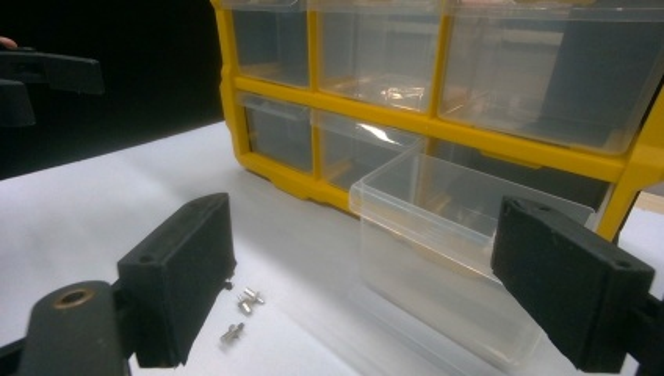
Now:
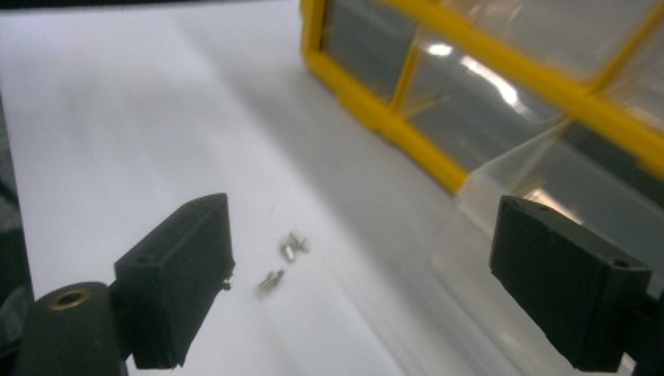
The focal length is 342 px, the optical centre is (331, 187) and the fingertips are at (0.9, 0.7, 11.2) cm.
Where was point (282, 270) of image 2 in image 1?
[242, 323]
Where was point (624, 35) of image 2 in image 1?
[432, 78]
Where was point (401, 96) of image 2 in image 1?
[318, 164]
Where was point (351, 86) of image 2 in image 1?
[281, 170]
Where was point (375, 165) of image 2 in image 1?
[313, 224]
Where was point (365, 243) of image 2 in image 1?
[313, 284]
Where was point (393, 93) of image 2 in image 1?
[312, 164]
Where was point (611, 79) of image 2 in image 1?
[436, 106]
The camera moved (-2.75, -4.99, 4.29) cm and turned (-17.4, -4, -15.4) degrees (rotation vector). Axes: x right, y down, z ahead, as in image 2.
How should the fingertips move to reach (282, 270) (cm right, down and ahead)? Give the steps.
In image 1: (242, 323)
Lens distortion: small
With the camera's turn undone = (242, 323) rotated by (17.4, 4, 15.4) degrees = (254, 190)
Shift in y = 190 − 270 = -80 px
Pixels from centre = 190 − 187 = 3 px
Depth = (focal length × move down − pixels from centre × move ahead) / shift = (342 × (-4.99) − 3 × 4.29) / (-80) = (-1706.58 − 12.87) / (-80) = -1719.45 / (-80) = 21.5 cm
Right of the camera = (x − centre x) × depth / focal length = (282 − 331) × 21.5 / 342 = -3.1 cm
Down from the camera = (y − centre y) × depth / focal length = (270 − 187) × 21.5 / 342 = 5.2 cm
Offset = (right, down, depth) − fingertips = (-3.1, 5.2, 21.5) − (0.9, 0.7, 11.2) = (-4.0, 4.5, 10.3) cm
Is that point where the fingertips would close? no
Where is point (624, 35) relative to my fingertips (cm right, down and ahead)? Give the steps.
In image 1: (432, 78)
Lens distortion: small
With the camera's turn undone = (432, 78) rotated by (17.4, 4, 15.4) degrees = (522, -14)
Shift in x = 522 − 624 = -102 px
Pixels from centre = 522 − 331 = 191 px
Depth = (focal length × move right − pixels from centre × move ahead) / shift = (342 × (-2.75) − 191 × 4.29) / (-102) = (-940.5 − 819.39) / (-102) = -1759.89 / (-102) = 17.3 cm
Right of the camera = (x − centre x) × depth / focal length = (624 − 331) × 17.3 / 342 = 14.8 cm
Down from the camera = (y − centre y) × depth / focal length = (35 − 187) × 17.3 / 342 = -7.7 cm
Offset = (right, down, depth) − fingertips = (14.8, -7.7, 17.3) − (0.9, 0.7, 11.2) = (13.9, -8.4, 6.1) cm
Is that point where the fingertips would close? no
